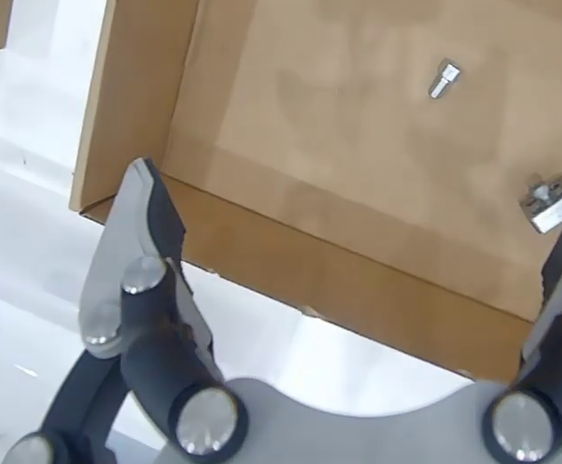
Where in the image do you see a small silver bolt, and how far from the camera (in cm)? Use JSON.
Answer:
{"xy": [444, 79], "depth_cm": 20.5}

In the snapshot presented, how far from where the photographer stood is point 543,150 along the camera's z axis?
210 mm

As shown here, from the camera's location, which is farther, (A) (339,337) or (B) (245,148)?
(A) (339,337)

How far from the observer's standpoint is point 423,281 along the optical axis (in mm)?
260

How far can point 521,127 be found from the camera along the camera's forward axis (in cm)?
20.8

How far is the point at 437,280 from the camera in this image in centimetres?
25.9

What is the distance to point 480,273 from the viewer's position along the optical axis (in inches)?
9.81

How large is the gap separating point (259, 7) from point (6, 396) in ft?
1.197

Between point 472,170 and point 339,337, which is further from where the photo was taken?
point 339,337

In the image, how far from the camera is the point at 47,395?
402mm

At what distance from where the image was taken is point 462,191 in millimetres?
232

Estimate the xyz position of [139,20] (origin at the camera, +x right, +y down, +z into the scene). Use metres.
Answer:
(-0.067, -0.098, 0.196)

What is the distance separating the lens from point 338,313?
222 mm

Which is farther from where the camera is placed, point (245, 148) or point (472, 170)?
point (245, 148)

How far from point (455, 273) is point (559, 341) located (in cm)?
19.4

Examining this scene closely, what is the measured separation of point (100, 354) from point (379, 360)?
24.2 centimetres

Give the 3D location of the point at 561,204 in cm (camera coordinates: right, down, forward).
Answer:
(14.4, -1.1, 20.0)

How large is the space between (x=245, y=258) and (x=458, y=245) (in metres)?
0.122
